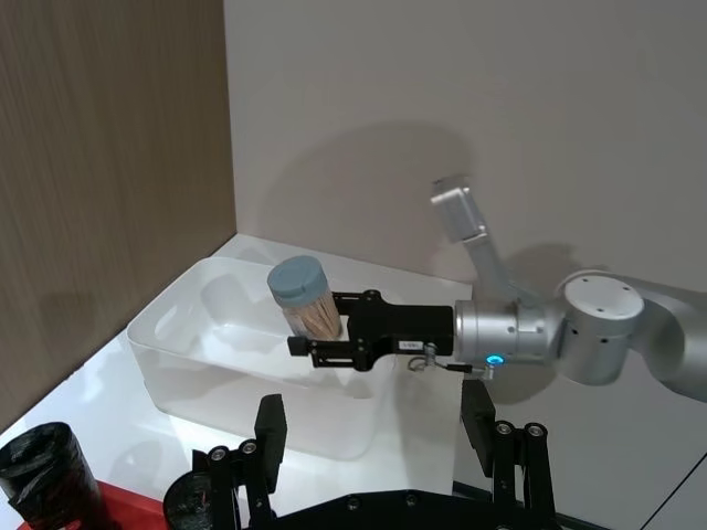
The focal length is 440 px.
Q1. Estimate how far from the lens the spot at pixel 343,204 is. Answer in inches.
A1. 32.2 in

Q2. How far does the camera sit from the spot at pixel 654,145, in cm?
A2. 63.0 cm

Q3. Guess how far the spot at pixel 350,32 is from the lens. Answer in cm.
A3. 67.1 cm

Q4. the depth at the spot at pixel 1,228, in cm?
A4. 43.7 cm

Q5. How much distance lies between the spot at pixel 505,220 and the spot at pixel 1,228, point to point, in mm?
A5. 688 mm

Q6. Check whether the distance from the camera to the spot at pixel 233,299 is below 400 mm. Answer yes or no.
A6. no

